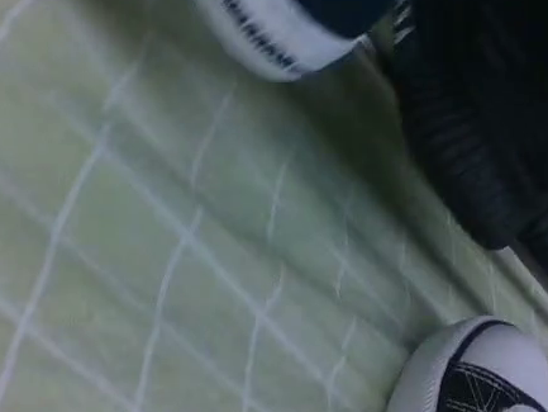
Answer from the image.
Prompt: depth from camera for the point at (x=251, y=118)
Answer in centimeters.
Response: 51.7

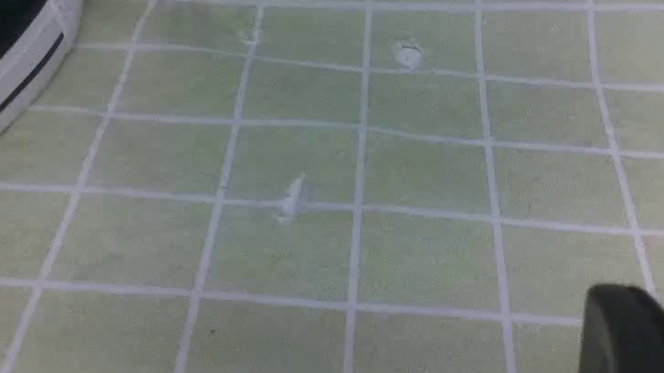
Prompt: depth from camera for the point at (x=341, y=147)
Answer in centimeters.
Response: 30.4

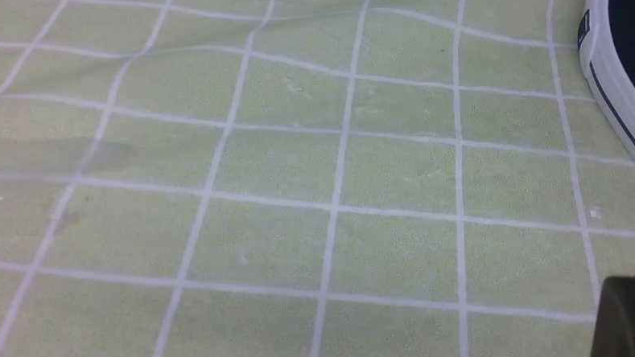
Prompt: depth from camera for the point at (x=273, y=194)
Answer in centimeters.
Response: 28.0

